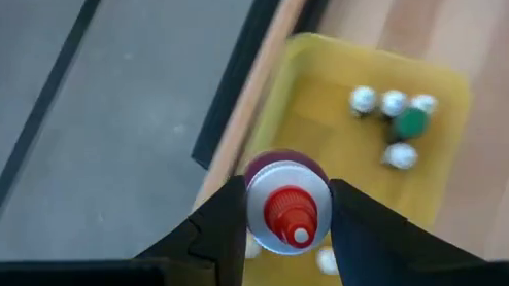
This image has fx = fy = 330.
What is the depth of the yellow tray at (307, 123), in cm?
26.7
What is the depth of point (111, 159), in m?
1.267
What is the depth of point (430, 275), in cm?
5.2
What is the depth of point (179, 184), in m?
1.189
